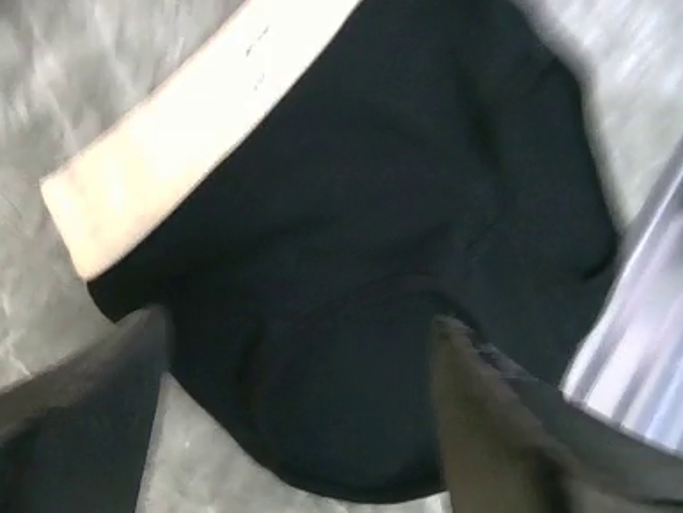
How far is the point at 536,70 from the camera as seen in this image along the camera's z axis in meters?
0.364

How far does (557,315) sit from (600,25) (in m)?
0.172

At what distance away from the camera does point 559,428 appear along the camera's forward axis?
88 millimetres

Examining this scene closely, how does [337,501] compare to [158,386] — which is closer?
[158,386]

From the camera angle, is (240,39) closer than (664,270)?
Yes

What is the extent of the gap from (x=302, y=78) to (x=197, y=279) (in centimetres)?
10.0

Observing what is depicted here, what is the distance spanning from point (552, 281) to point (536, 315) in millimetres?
21

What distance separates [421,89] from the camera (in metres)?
0.327

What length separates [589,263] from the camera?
0.369 metres

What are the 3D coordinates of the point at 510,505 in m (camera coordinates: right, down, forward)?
(0.022, 0.032, 0.090)

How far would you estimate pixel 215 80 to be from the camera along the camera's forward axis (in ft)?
0.930

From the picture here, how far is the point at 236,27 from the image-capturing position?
0.958 ft

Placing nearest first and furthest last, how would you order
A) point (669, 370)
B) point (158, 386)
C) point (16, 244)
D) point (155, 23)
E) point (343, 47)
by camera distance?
1. point (158, 386)
2. point (16, 244)
3. point (155, 23)
4. point (343, 47)
5. point (669, 370)

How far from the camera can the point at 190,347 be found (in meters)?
0.264

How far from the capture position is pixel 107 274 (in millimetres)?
248

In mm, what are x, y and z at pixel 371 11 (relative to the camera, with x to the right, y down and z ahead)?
(14, -113, 320)

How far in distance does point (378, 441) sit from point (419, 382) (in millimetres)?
32

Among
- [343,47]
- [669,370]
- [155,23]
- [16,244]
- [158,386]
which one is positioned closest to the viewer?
[158,386]

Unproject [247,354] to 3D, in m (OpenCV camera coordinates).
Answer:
(-0.037, 0.038, 0.274)

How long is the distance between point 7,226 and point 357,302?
14.1cm

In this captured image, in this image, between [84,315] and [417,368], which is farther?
[417,368]

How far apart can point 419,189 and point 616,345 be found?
0.486 feet

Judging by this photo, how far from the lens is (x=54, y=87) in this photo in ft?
0.840
